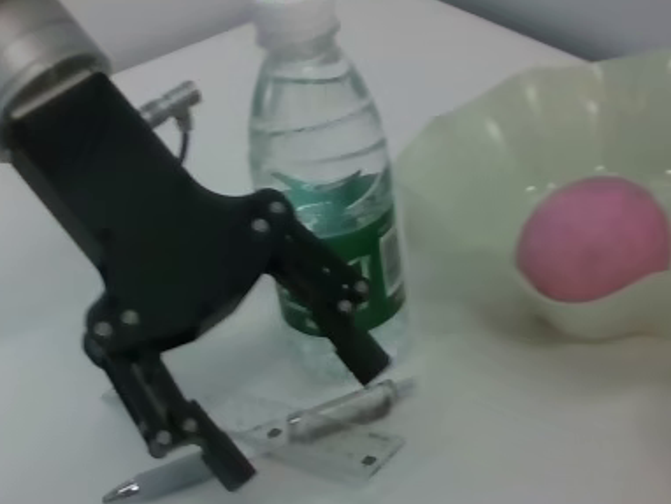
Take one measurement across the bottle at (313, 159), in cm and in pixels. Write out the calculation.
Real size: about 6.0 cm
Endpoints: (249, 166), (389, 152)
Size in the image = sqrt((389 - 249)^2 + (166 - 152)^2) = 141 px
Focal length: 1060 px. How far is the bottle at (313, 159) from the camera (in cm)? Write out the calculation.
Depth = focal length * real size / size in the image = 1060 * 6.0 / 141 = 45.1 cm
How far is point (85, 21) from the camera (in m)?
0.844
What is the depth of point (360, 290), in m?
0.389
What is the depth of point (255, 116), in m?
0.453
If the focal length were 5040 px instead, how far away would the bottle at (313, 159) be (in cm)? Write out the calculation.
Depth = focal length * real size / size in the image = 5040 * 6.0 / 141 = 214.5 cm
